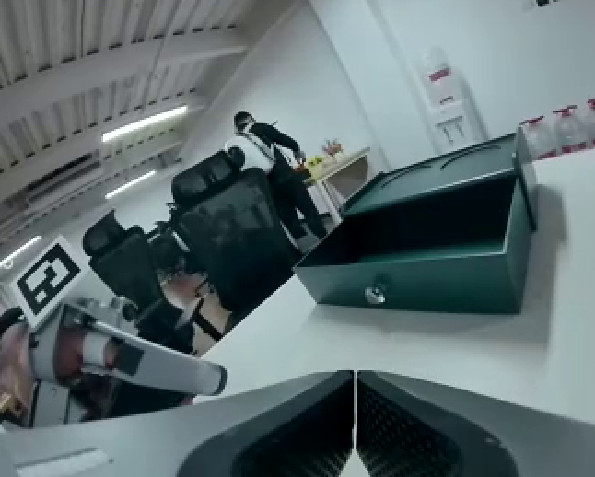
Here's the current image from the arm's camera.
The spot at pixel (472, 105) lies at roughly 2.08 meters from the camera.
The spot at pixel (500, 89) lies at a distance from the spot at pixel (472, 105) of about 0.30 meters.
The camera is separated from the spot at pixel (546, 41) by 1.37 meters.
